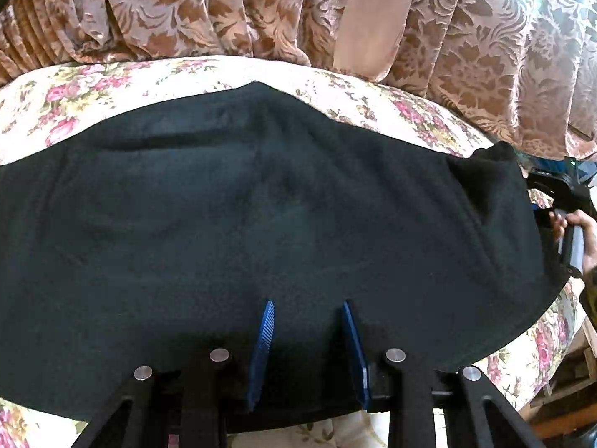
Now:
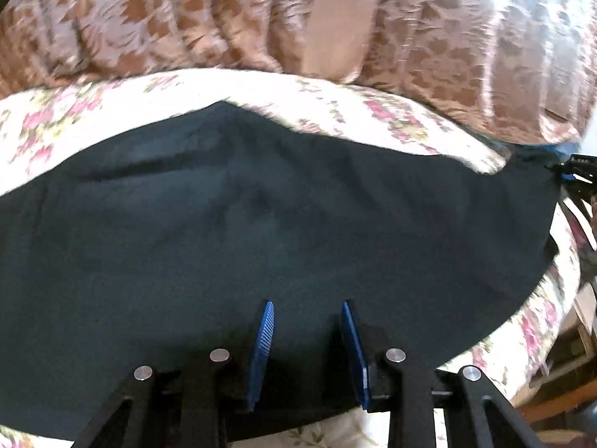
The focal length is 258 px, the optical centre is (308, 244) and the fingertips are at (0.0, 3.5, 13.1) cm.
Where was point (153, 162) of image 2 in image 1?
[179, 136]
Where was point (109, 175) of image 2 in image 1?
[132, 147]
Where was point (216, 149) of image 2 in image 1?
[246, 129]
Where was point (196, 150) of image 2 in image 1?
[225, 127]
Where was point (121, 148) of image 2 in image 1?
[147, 120]
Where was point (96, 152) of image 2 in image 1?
[122, 122]
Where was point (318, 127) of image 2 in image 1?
[349, 120]
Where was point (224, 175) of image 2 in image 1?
[255, 156]
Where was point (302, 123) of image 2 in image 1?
[333, 115]
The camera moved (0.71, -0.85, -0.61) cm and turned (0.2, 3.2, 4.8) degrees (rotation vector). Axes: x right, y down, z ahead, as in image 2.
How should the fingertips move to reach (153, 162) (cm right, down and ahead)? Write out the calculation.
In image 1: (179, 136)
Lens distortion: too large to triangulate
Depth ≈ 15.8 cm
Right of the camera ≈ -11.4 cm
Down from the camera ≈ -6.0 cm
Offset = (right, down, depth) - fingertips = (-11.4, -6.0, 15.8) - (0.0, 3.5, 13.1) = (-11.4, -9.5, 2.7) cm
If I closed now, would that point be between the fingertips? no
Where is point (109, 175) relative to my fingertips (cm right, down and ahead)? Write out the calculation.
In image 1: (132, 147)
Lens distortion: too large to triangulate
Depth ≈ 14.3 cm
Right of the camera ≈ -14.7 cm
Down from the camera ≈ -5.0 cm
Offset = (right, down, depth) - fingertips = (-14.7, -5.0, 14.3) - (0.0, 3.5, 13.1) = (-14.7, -8.5, 1.2) cm
If I closed now, would that point be between the fingertips? no
